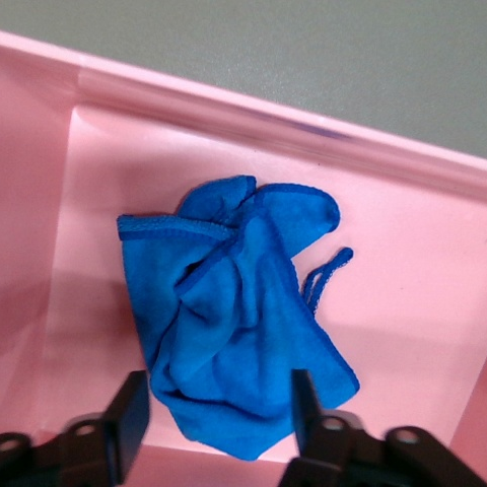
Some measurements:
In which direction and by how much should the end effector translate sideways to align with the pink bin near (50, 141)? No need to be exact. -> left: 0.09 m
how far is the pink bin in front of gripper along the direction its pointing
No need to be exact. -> 0.05 m
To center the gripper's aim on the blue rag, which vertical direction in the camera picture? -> up
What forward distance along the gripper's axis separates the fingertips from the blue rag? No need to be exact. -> 0.05 m
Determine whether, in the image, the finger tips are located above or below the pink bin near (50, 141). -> below
